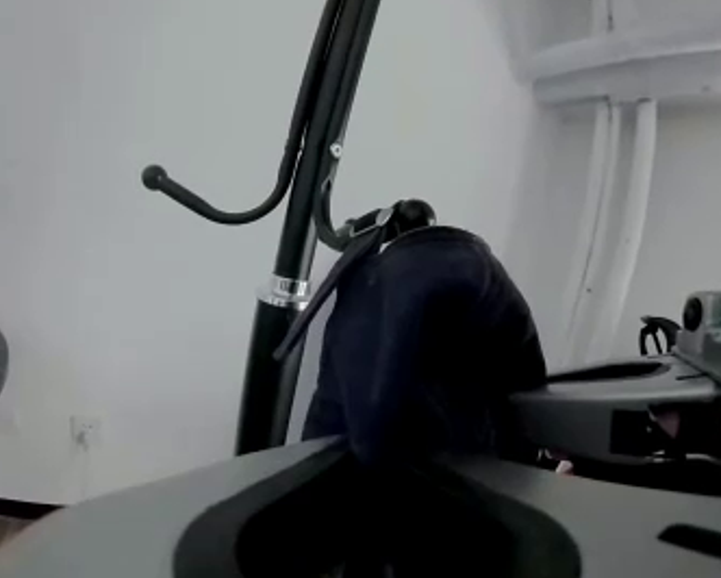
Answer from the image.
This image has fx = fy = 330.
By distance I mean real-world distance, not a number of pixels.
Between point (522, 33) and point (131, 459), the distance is 231.8 cm.
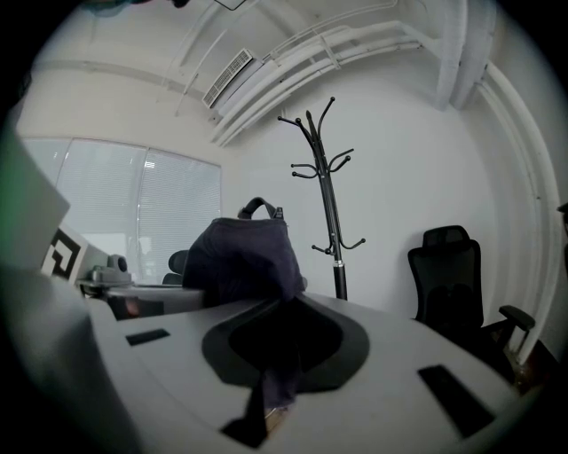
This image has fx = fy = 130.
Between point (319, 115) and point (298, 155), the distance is 53.8 cm.
